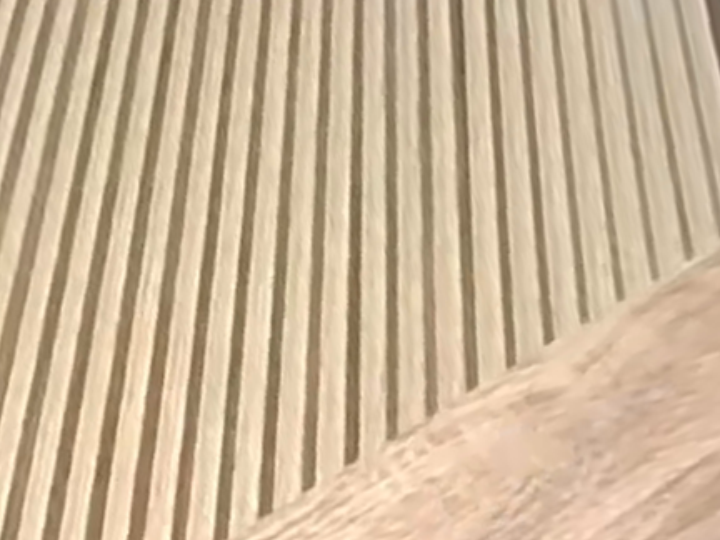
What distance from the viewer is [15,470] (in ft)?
1.595

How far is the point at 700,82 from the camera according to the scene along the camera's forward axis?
2.145ft

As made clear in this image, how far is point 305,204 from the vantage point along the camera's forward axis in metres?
0.579

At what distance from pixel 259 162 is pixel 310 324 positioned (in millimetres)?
92

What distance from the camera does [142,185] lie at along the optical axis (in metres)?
0.576

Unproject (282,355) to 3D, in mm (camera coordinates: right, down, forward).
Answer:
(-31, 34, 528)

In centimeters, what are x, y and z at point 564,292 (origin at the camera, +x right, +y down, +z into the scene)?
(8.4, 0.9, 56.3)

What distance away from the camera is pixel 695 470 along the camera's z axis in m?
0.490

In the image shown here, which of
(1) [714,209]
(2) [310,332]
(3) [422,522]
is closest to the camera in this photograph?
(3) [422,522]

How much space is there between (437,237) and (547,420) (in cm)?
10.5

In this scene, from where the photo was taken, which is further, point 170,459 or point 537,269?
point 537,269

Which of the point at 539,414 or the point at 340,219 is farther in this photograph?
the point at 340,219

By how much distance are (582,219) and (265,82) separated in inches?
6.25

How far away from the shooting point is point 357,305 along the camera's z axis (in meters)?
0.545

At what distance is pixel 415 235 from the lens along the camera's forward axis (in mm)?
571

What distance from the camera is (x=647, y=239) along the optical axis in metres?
0.588

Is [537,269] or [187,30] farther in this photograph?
[187,30]

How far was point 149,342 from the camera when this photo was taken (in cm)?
52.6

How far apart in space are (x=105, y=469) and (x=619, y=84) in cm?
31.5

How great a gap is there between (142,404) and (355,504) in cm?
9.5

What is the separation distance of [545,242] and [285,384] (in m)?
0.136

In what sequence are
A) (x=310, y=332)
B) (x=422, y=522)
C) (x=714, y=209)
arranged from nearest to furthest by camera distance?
(x=422, y=522)
(x=310, y=332)
(x=714, y=209)

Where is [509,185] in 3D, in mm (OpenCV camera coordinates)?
(66, -38, 600)
